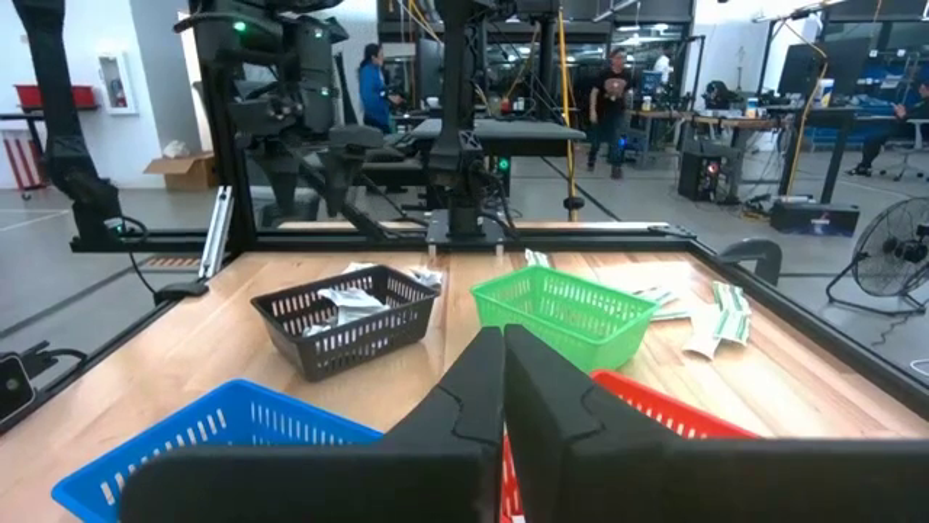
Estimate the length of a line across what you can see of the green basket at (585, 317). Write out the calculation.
True span ≈ 17.0 cm
Edges: (472, 288), (639, 343)
Apparent span = √((639 − 472)² + (343 − 288)²) = 176 px
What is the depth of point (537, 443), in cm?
7.6
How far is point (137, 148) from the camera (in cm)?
392.4
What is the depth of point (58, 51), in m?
0.65
